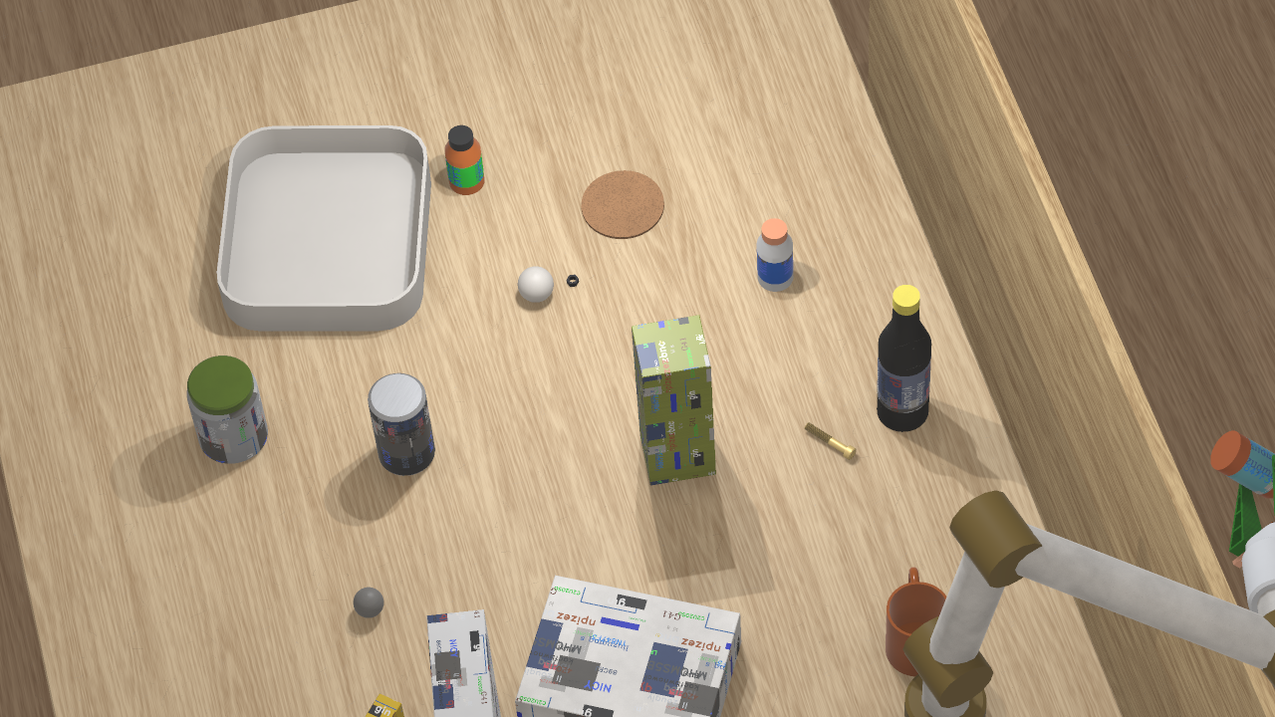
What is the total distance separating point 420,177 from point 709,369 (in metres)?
0.600

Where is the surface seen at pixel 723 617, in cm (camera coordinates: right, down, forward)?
(9.4, 28.4, 388.8)

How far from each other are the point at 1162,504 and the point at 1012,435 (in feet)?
2.216

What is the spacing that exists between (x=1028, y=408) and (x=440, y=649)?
107.9 cm

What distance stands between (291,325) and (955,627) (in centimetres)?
94.7

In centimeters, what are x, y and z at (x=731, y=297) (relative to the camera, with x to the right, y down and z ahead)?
(11.2, -7.3, 420.7)

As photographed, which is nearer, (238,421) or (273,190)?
(238,421)

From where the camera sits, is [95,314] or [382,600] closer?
[382,600]

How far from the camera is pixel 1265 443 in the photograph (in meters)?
5.009

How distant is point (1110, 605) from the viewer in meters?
3.614

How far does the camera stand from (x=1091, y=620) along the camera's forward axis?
14.548 feet

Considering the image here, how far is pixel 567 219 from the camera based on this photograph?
4282 mm

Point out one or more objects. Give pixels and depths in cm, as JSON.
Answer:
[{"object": "bottle", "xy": [775, 256], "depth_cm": 415.1}, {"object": "jar", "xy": [226, 409], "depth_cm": 401.4}]

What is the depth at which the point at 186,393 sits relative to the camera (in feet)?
13.281

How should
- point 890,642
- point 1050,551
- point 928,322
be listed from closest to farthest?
point 1050,551 → point 890,642 → point 928,322

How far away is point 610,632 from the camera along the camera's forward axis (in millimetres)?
3884

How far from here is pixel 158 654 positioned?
13.020 ft

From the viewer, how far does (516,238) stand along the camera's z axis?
427.0 centimetres
